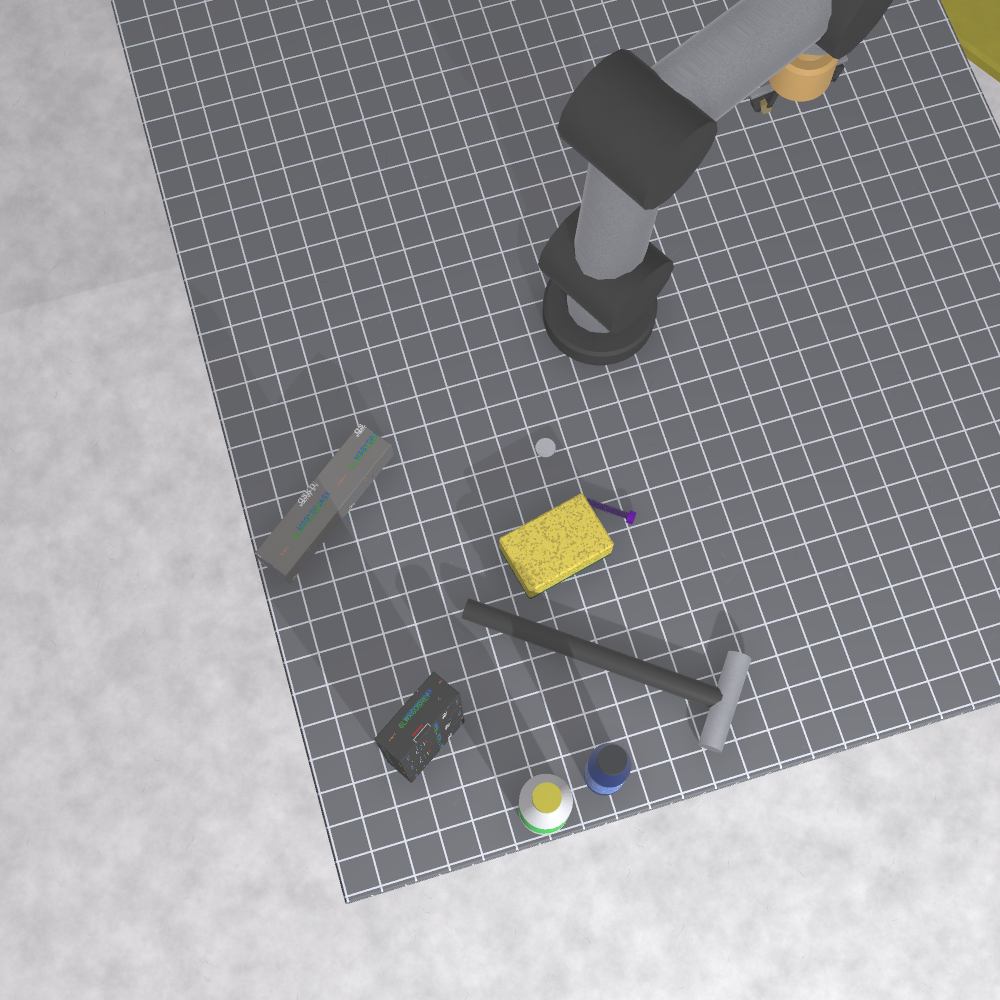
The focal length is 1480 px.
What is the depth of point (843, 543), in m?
1.704
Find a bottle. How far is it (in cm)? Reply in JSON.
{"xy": [545, 804], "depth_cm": 149.8}
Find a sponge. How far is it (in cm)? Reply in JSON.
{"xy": [555, 545], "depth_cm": 166.3}
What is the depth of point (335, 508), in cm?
167.7
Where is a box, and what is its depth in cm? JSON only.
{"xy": [421, 727], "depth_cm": 145.9}
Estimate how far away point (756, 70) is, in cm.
144.5
